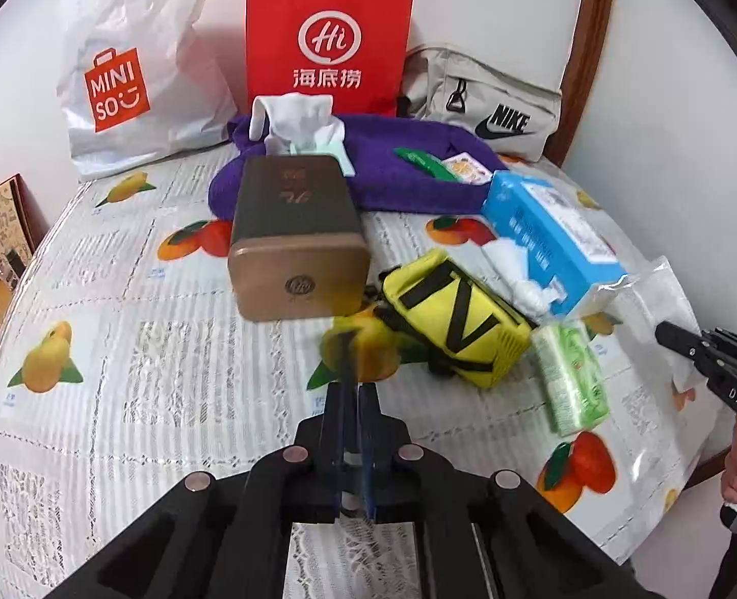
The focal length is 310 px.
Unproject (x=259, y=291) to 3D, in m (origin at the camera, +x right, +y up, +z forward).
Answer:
(-0.063, 0.005, 0.174)

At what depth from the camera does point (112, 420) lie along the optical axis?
0.129 m

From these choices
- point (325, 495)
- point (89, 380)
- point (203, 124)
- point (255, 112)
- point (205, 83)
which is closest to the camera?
point (325, 495)

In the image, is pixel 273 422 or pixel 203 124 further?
pixel 203 124

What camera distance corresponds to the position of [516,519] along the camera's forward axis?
49mm

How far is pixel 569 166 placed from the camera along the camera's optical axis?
0.650 metres

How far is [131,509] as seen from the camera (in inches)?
3.99

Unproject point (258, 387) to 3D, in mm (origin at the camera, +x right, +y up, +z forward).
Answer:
(-63, -50, 166)

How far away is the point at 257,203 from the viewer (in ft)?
0.584

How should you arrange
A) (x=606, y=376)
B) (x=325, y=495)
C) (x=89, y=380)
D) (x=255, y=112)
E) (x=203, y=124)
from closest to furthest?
(x=325, y=495) → (x=89, y=380) → (x=606, y=376) → (x=255, y=112) → (x=203, y=124)

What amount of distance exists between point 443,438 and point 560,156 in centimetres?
82.3

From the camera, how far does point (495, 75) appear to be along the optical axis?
1.321ft

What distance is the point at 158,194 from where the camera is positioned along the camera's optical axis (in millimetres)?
276

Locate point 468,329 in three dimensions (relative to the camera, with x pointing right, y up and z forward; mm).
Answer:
(65, -19, 197)

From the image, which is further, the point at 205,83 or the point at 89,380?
the point at 205,83

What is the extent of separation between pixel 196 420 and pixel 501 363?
0.184 metres

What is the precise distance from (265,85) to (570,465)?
53.2 centimetres

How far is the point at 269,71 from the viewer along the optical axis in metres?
0.332

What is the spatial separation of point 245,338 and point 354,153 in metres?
0.293

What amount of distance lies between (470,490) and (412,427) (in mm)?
105

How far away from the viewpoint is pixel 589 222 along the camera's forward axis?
40.6 centimetres

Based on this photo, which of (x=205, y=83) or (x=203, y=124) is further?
(x=203, y=124)

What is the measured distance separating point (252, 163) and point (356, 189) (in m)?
0.097
